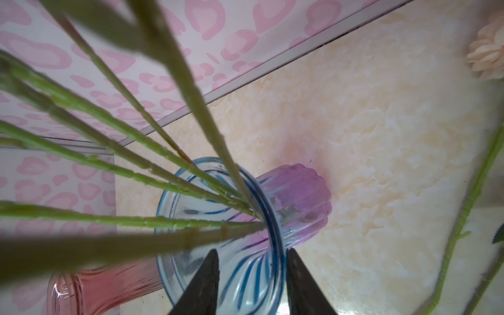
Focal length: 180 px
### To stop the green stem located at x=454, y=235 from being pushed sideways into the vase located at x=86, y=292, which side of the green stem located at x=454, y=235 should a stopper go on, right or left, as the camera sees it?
left

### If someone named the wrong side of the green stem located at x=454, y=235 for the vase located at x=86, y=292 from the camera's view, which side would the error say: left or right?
right

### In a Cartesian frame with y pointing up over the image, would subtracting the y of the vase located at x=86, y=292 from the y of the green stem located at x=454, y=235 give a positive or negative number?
positive

